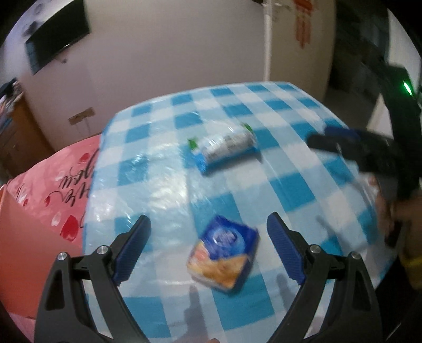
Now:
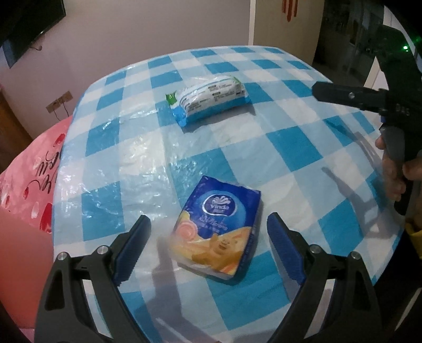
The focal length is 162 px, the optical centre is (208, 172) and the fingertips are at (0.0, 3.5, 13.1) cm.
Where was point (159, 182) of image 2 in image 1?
[182, 216]
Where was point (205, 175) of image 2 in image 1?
[217, 214]
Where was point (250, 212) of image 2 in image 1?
[248, 245]
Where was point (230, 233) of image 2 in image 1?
[232, 259]
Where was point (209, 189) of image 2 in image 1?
[220, 225]
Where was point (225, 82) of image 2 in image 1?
[239, 135]
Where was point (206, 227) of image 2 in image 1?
[215, 253]
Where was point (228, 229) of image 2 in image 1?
[230, 256]
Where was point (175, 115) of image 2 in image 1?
[196, 160]
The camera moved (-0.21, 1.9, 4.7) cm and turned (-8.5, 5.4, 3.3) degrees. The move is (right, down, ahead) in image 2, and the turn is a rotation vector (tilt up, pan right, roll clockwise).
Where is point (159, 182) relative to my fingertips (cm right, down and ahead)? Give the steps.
Match in image 1: (182, 216)
Lens distortion: too large to triangulate
Estimated depth ≈ 15.2 cm
Right of the camera = (x - centre x) · depth / focal length = (159 - 208) · 15.2 / 162 = -4.6 cm
Down from the camera = (y - centre y) · depth / focal length = (182 - 172) · 15.2 / 162 = 0.9 cm
From the fingertips = (right, down, depth) - fingertips = (-4.6, 0.9, 15.2) - (0.0, 3.5, 13.1) = (-4.6, -2.6, 2.1) cm
Between the fingers? no
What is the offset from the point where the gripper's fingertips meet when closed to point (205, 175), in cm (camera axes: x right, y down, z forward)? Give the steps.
Match in image 1: (217, 214)
Lens distortion: small
With the camera's turn undone = (217, 214) rotated by (8.5, -5.4, -3.3) degrees = (203, 189)
Parallax in y = 189 - 175 = 14 px
Pixels from centre = 189 - 172 = 17 px
Depth = (focal length · move down - pixels from centre · move ahead) / parallax = (162 · 1.9 - 17 · 4.7) / 14 = (307.8 - 79.9) / 14 = 227.9 / 14 = 16.3 cm
Right of the camera = (x - centre x) · depth / focal length = (205 - 208) · 16.3 / 162 = -0.3 cm
Down from the camera = (y - centre y) · depth / focal length = (175 - 172) · 16.3 / 162 = 0.3 cm
From the fingertips = (right, down, depth) - fingertips = (-0.3, 0.3, 16.3) - (0.0, 3.5, 13.1) = (-0.3, -3.2, 3.2) cm
Between the fingers? no
